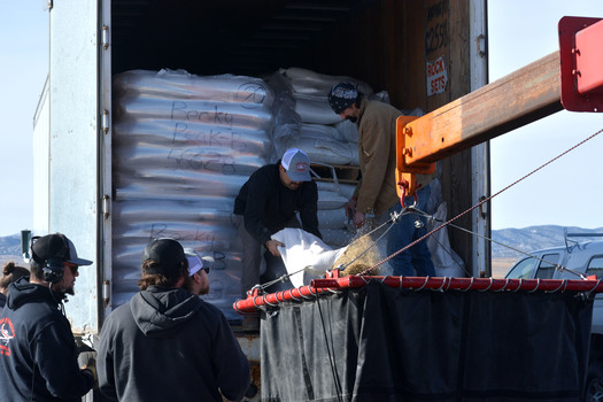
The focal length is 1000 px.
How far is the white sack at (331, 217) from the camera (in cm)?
707.4
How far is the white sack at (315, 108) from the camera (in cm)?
735.5
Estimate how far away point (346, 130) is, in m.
7.418
